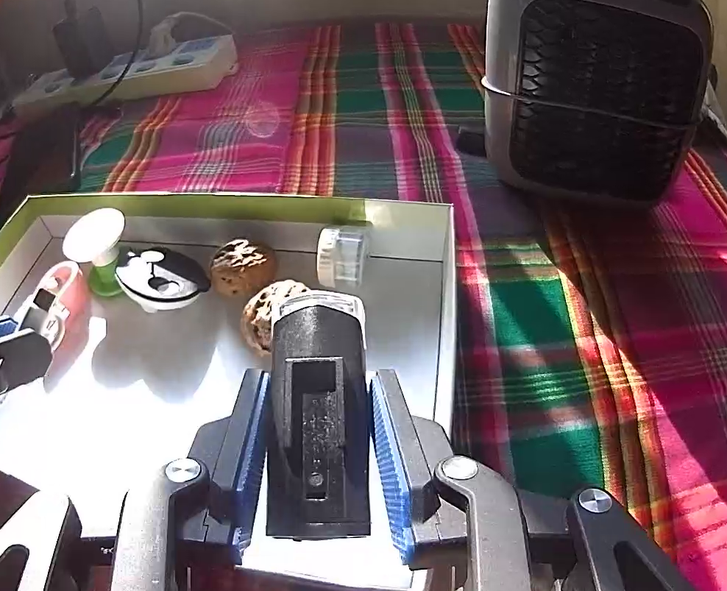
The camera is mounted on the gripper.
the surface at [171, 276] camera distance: 0.194 m
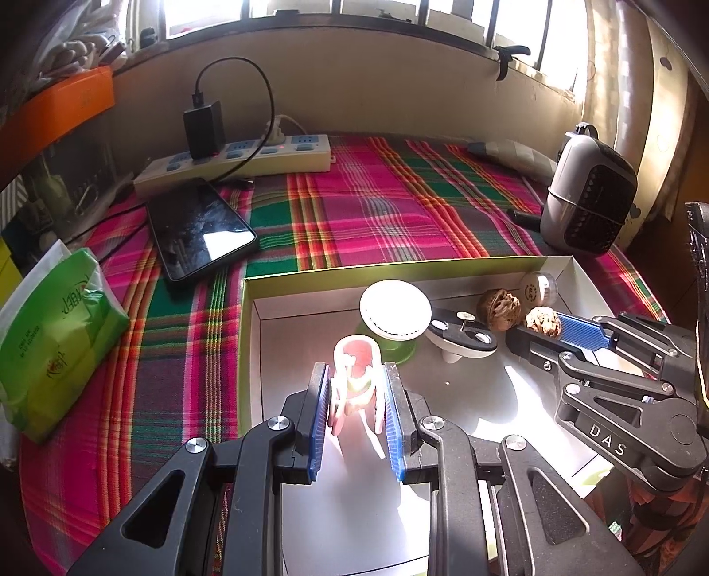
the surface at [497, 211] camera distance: 0.273 m
